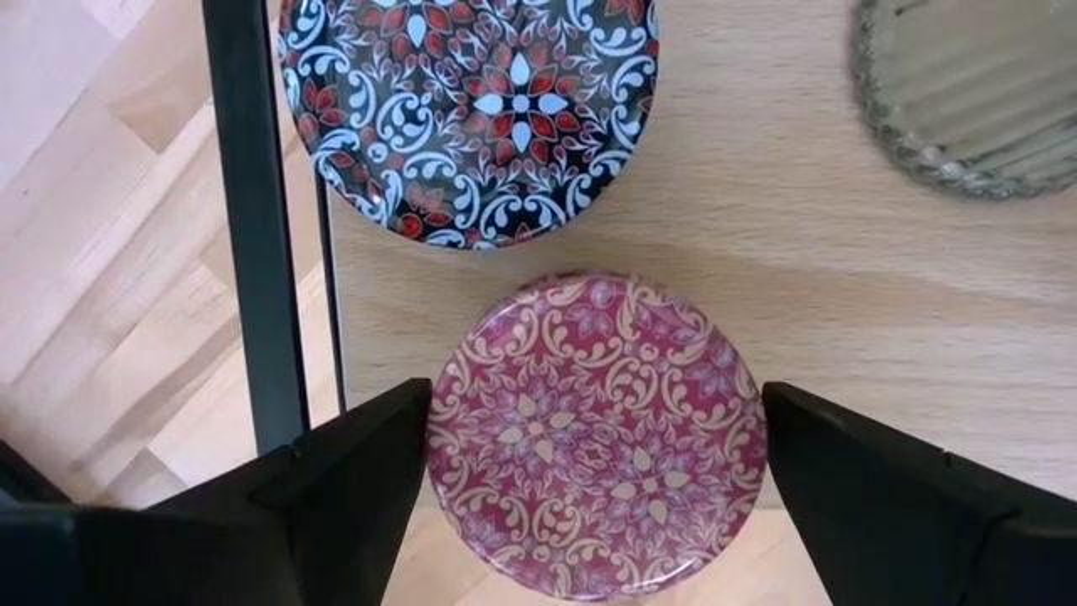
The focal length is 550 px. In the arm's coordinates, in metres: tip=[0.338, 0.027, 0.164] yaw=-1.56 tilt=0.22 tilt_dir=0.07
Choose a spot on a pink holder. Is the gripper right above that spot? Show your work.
Pink holder: pixel (596, 433)
Spot straight below the gripper: (593, 403)
Error right in the picture: about 0.000 m
Error up in the picture: about 0.001 m
Picture right, in the arm's axes = (cos(yaw), sin(yaw)) = (cos(-1.56), sin(-1.56)) = (0.011, -1.000)
Picture up, in the arm's axes = (-sin(yaw), cos(yaw)) = (1.000, 0.011)
Move = error right * picture right + error up * picture up = 0.000 * (0.011, -1.000) + 0.001 * (1.000, 0.011) = (0.001, 0.000) m
Goal = tip + move = (0.338, 0.027) + (0.001, 0.000) = (0.339, 0.027) m
Distance to move = sqrt(0.001^2 + 0.000^2) = 0.001 m
Lined up (within 0.02 m)? 0.001 < 0.02, so yes
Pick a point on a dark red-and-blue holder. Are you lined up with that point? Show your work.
Dark red-and-blue holder: pixel (468, 103)
Spot straight below the gripper: (593, 403)
Error right in the picture: about -0.020 m
Error up in the picture: about 0.054 m
Picture right, in the arm's axes = (cos(yaw), sin(yaw)) = (cos(-1.56), sin(-1.56)) = (0.011, -1.000)
Picture up, in the arm's axes = (-sin(yaw), cos(yaw)) = (1.000, 0.011)
Move = error right * picture right + error up * picture up = -0.020 * (0.011, -1.000) + 0.054 * (1.000, 0.011) = (0.054, 0.021) m
Goal = tip + move = (0.338, 0.027) + (0.054, 0.021) = (0.392, 0.048) m
Distance to move = sqrt(0.054^2 + 0.021^2) = 0.058 m
Lined up (within 0.02 m)? 0.058 >= 0.02, so no
